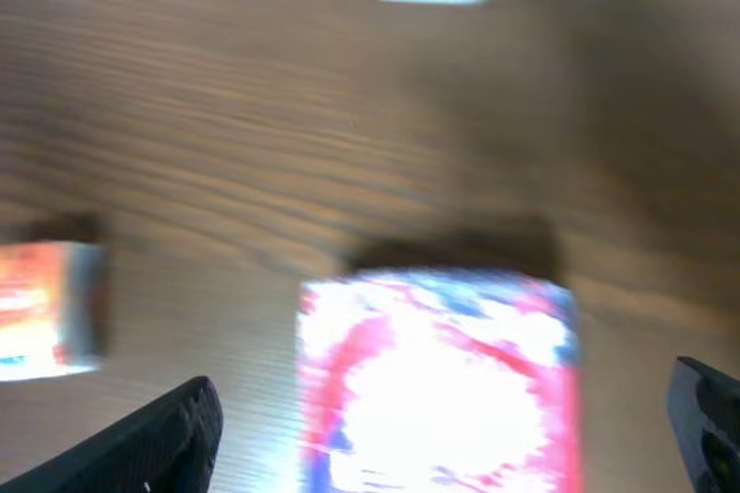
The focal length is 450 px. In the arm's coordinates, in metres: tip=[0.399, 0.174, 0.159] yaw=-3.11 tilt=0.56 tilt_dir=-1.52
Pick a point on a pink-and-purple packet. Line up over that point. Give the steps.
Pink-and-purple packet: at (440, 351)
Where the gripper would land: (436, 351)
Error right in the picture ≈ 0.002 m
Error up in the picture ≈ 0.000 m
Picture right, in the arm's axes = (cos(yaw), sin(yaw)) = (cos(-3.11), sin(-3.11)) = (-1.000, -0.032)
Picture up, in the arm's axes = (-sin(yaw), cos(yaw)) = (0.032, -1.000)
Move = error right × picture right + error up × picture up = 0.002 × (-1.000, -0.032) + 0.000 × (0.032, -1.000) = (-0.002, 0.000) m
Goal = tip + move = (0.399, 0.174) + (-0.002, 0.000) = (0.397, 0.174) m
Distance to move = √((-0.002)² + 0.000²) = 0.002 m
Lined up already (within 0.02 m)? 0.002 < 0.02, so yes
